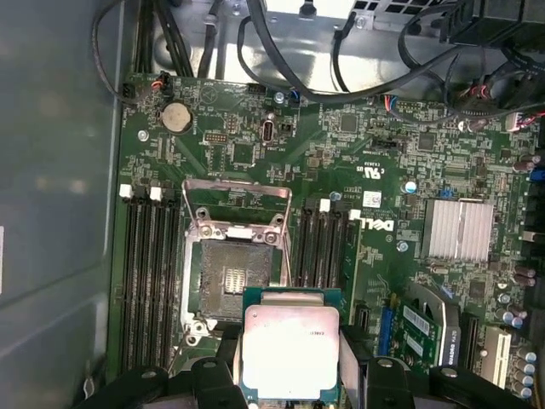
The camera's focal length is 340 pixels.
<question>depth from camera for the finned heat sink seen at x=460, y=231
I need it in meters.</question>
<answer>0.240</answer>
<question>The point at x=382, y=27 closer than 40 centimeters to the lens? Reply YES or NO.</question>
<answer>YES.</answer>
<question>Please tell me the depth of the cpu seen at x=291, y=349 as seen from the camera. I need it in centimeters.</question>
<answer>14.9</answer>
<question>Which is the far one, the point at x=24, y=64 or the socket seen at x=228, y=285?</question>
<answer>socket seen at x=228, y=285</answer>
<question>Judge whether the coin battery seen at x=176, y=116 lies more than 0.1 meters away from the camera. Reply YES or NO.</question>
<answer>YES.</answer>
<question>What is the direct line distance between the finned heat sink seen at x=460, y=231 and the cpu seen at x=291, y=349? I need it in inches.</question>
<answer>6.4</answer>
